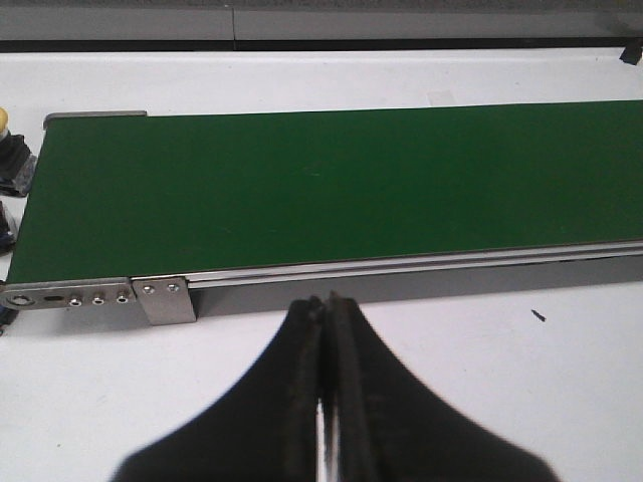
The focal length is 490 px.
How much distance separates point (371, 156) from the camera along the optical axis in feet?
1.300

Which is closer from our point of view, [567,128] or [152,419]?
[152,419]

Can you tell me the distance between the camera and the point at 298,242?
1.128ft

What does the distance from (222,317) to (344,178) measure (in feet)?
0.470

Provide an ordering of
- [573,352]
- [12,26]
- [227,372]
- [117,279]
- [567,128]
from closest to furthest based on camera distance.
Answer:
[117,279]
[227,372]
[573,352]
[567,128]
[12,26]

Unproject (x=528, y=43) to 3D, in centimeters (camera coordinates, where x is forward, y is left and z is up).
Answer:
(61.5, -25.6, 21.7)

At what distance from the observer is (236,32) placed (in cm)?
55.3

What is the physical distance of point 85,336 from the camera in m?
0.363

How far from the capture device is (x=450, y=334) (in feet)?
1.272

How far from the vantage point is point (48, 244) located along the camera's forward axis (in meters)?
0.326

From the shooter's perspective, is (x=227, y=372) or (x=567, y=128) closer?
(x=227, y=372)

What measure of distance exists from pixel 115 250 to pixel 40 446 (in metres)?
0.134

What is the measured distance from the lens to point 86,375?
34.8cm

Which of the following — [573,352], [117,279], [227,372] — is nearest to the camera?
[117,279]

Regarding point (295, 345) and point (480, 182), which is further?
point (480, 182)

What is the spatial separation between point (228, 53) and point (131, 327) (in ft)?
1.091

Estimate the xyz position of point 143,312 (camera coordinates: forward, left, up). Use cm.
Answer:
(37.6, 13.6, -7.2)

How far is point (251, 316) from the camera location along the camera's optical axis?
0.383 metres

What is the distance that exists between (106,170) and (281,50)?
0.284m

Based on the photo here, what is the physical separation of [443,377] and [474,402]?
0.027 metres

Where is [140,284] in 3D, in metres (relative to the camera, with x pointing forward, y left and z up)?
(0.320, 0.118, -0.043)

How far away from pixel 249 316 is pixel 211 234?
0.262 ft

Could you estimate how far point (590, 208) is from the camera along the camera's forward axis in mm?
381
